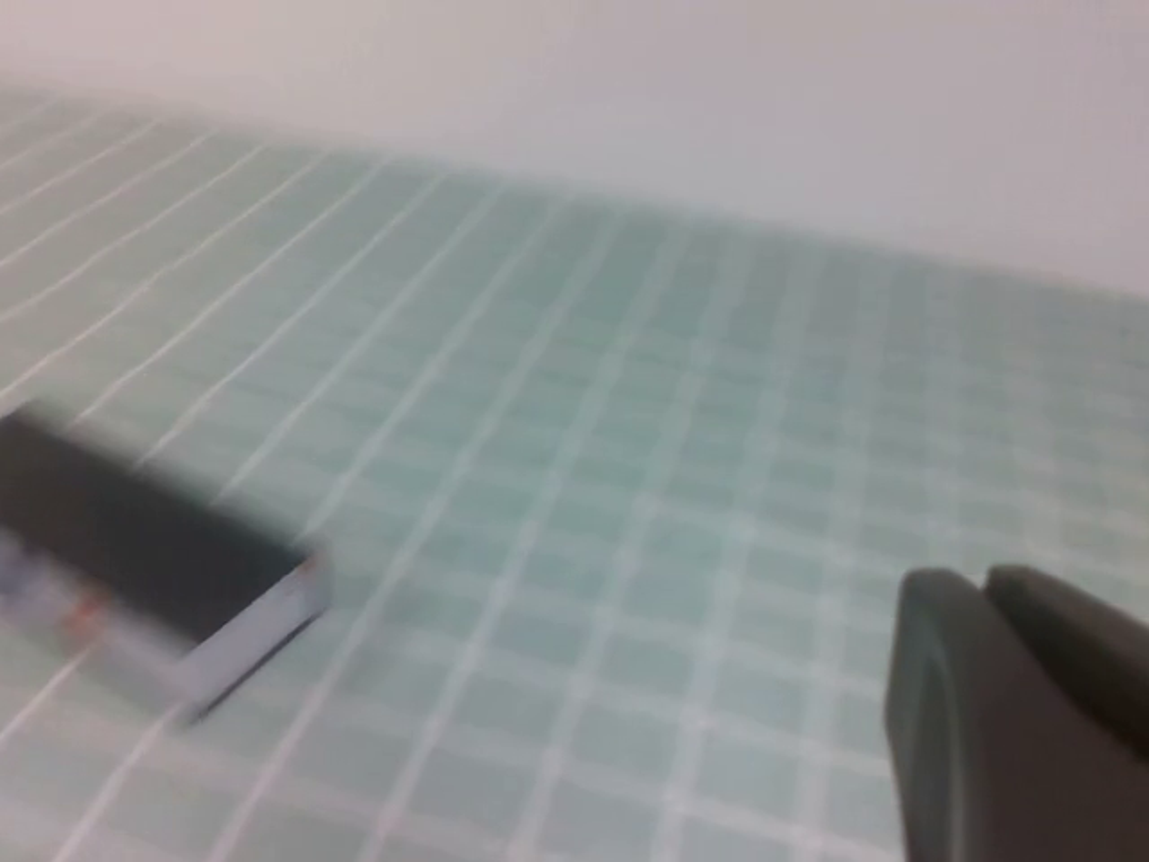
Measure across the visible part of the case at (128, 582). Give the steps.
True span ≈ 8.0 cm
Opposite edges: (90, 662), (176, 483)
Span in pixels = √((176 − 90)² + (662 − 483)²) = 199 px
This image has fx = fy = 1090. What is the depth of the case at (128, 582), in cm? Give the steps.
Distance = focal length × true span / span in pixels = 1090 × 8.0 / 199 = 43.8 cm
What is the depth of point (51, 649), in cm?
43.5
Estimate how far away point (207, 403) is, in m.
0.586
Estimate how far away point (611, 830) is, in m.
0.389
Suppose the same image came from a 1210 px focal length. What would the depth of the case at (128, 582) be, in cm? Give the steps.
Distance = focal length × true span / span in pixels = 1210 × 8.0 / 199 = 48.6 cm
